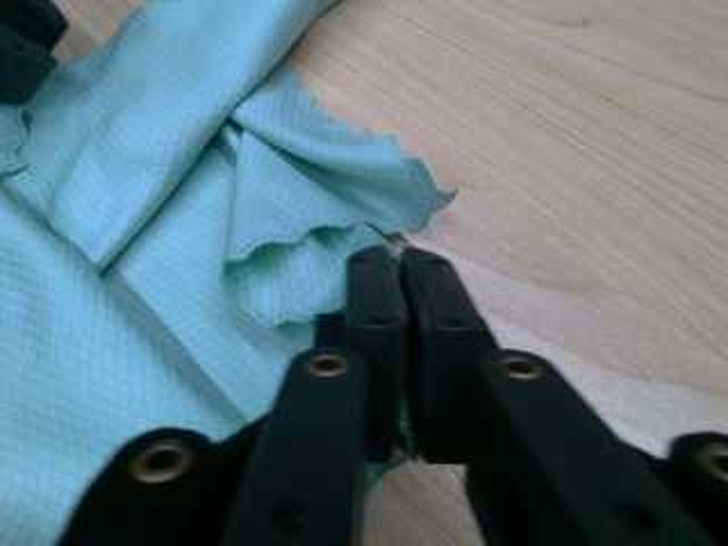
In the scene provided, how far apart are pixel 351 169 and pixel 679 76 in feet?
0.444

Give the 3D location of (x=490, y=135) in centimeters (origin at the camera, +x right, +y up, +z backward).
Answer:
(4.3, 4.7, -17.0)

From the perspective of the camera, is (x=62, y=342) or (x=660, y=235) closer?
(x=62, y=342)

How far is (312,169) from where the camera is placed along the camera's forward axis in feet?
0.503

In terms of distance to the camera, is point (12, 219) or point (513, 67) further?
point (513, 67)

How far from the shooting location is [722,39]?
0.192m

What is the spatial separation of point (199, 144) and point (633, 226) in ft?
0.450

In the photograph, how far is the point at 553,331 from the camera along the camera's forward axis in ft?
0.451

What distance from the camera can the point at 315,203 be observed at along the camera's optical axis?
142mm

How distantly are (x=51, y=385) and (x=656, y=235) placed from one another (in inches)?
6.70

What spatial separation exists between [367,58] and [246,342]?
12.4 centimetres

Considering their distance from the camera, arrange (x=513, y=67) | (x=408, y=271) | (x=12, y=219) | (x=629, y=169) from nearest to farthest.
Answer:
1. (x=408, y=271)
2. (x=12, y=219)
3. (x=629, y=169)
4. (x=513, y=67)

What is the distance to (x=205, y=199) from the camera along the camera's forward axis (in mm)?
156

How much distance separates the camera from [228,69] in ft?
0.534

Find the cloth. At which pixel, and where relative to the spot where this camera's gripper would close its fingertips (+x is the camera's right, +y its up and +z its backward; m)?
[101,283], offset (-0.078, 0.004, -0.020)

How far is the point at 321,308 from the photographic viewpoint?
0.118m

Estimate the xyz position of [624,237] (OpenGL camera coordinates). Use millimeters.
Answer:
(79, 11, -151)

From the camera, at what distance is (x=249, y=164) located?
14.7 centimetres
